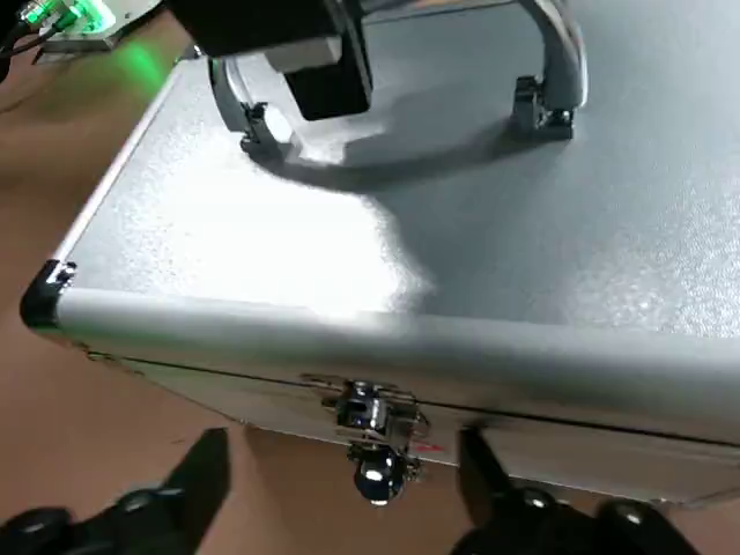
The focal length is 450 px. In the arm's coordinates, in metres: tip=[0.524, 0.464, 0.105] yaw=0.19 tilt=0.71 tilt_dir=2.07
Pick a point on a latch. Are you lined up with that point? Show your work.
Latch: at (374, 415)
Going straight down, the gripper lands at: (346, 436)
Offset right in the image ≈ 0.017 m
Offset up in the image ≈ -0.001 m
Image right, in the arm's axes = (cos(yaw), sin(yaw)) = (cos(0.19), sin(0.19)) = (0.982, 0.189)
Image up, in the arm's axes = (-sin(yaw), cos(yaw)) = (-0.189, 0.982)
Move = offset right × image right + offset up × image up = 0.017 × (0.982, 0.189) + (-0.001) × (-0.189, 0.982) = (0.017, 0.002) m
Goal = tip + move = (0.524, 0.464) + (0.017, 0.002) = (0.541, 0.466) m
Distance to move = √(0.017² + 0.002²) = 0.017 m
Lined up (within 0.02 m)? 0.017 < 0.02, so yes
